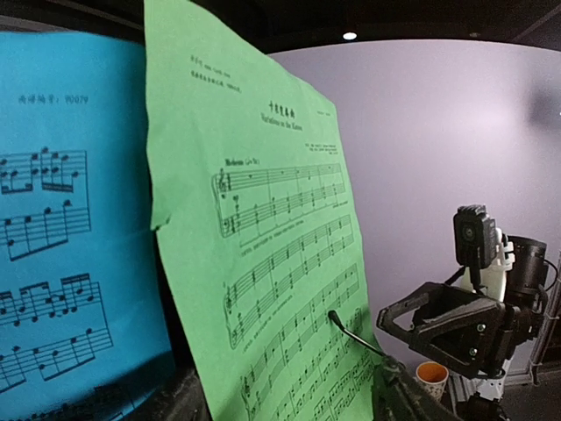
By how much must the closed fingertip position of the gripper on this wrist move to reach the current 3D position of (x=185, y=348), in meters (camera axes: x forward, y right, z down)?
(0.014, -0.043, -0.001)

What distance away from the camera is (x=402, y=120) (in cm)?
62.4

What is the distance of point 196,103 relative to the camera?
0.104 meters

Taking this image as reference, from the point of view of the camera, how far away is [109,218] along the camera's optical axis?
3.26 inches

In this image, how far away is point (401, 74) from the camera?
0.599 meters

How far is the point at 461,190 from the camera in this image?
61.4cm

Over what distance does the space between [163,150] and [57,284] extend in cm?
5.5

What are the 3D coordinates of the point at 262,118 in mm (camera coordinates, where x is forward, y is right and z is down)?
(151, -14, -54)

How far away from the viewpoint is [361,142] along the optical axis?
0.667 m

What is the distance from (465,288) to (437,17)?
3.663 m

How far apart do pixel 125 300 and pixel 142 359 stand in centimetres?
2.3

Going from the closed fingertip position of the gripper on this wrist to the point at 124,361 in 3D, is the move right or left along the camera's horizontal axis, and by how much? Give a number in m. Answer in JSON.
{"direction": "left", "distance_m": 0.058}

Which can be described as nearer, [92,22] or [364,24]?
[92,22]

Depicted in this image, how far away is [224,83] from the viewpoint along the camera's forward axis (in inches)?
4.75

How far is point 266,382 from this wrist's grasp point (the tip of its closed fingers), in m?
0.059

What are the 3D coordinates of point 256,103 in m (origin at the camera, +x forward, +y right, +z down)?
(0.146, -0.017, -0.061)

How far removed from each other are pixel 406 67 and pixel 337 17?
311.9 cm

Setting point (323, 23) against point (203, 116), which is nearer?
point (203, 116)

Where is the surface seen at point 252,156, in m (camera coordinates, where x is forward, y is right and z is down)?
(0.144, -0.018, -0.031)

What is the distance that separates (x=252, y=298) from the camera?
138 millimetres

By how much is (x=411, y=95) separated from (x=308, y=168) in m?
0.550

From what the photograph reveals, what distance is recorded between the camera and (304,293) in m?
0.185

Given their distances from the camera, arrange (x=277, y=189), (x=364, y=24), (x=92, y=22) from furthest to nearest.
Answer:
1. (x=364, y=24)
2. (x=92, y=22)
3. (x=277, y=189)

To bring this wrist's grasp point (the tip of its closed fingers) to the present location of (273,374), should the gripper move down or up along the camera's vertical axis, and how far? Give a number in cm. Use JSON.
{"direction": "down", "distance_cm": 3.2}

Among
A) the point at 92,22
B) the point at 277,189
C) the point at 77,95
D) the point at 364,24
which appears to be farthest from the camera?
the point at 364,24

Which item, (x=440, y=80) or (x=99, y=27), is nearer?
(x=440, y=80)

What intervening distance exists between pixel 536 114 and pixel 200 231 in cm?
79.2
